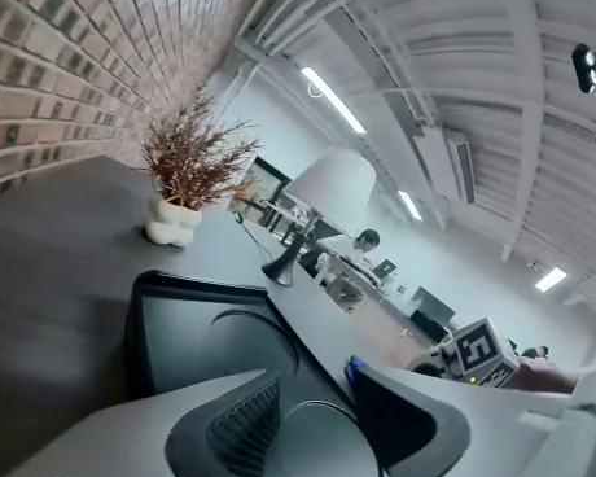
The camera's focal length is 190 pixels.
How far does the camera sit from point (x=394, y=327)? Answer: ~4.0 ft
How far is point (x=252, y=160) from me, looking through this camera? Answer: ~10.7 ft
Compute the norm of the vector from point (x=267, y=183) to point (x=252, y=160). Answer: ~1.8 ft
